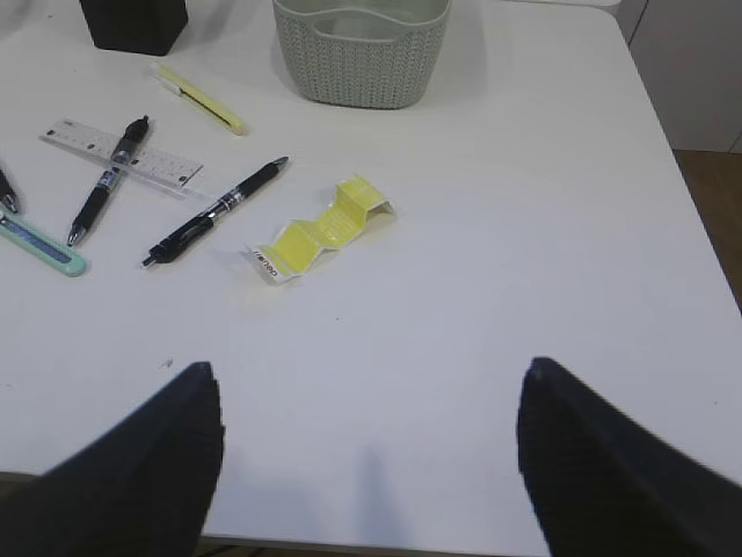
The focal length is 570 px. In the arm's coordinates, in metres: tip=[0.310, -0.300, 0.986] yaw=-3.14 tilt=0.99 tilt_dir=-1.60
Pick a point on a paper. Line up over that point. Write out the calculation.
Paper: at (299, 245)
Going straight down, the gripper lands at: (340, 525)
Offset right in the picture: about -0.033 m
Offset up in the picture: about 0.189 m
Picture right, in the arm's axes = (cos(yaw), sin(yaw)) = (cos(-3.14), sin(-3.14)) = (-1.000, -0.002)
Picture up, in the arm's axes = (-sin(yaw), cos(yaw)) = (0.002, -1.000)
Move = offset right * picture right + offset up * picture up = -0.033 * (-1.000, -0.002) + 0.189 * (0.002, -1.000) = (0.033, -0.189) m
New position = tip + move = (0.310, -0.300) + (0.033, -0.189) = (0.343, -0.489) m
Length of the move = sqrt(0.033^2 + (-0.189)^2) = 0.192 m
Lined up before moving (within 0.02 m)? 0.192 >= 0.02, so no
